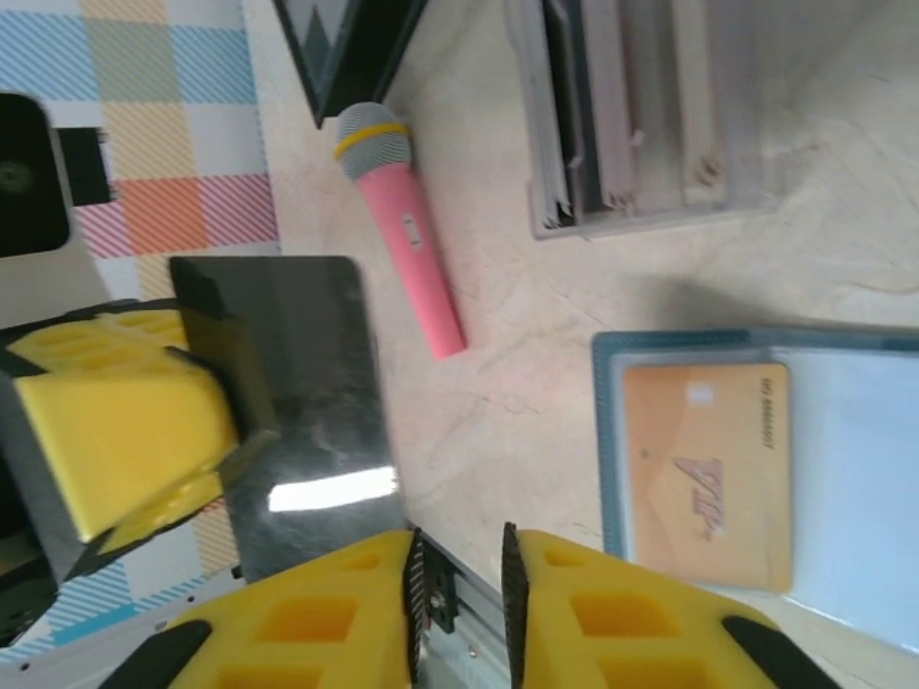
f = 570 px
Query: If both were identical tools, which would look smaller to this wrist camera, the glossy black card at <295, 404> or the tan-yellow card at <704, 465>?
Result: the tan-yellow card
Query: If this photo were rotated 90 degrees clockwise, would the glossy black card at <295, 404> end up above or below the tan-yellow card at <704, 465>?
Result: above
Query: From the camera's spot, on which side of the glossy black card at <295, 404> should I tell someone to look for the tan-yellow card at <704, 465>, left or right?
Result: right
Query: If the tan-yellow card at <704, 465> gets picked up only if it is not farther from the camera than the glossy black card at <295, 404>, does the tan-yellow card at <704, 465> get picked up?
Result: no
